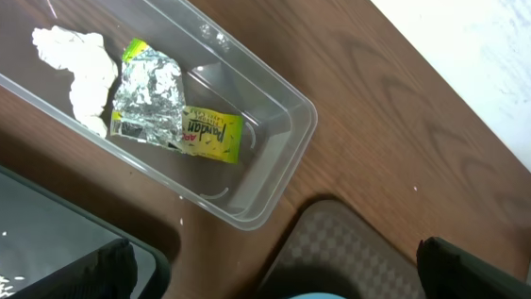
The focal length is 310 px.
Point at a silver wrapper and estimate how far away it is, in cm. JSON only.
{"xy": [150, 94], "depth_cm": 29.0}
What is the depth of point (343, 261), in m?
0.385
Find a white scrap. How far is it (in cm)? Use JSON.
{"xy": [70, 50], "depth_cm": 26.2}
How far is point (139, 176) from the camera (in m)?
0.305
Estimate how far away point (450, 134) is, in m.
0.517
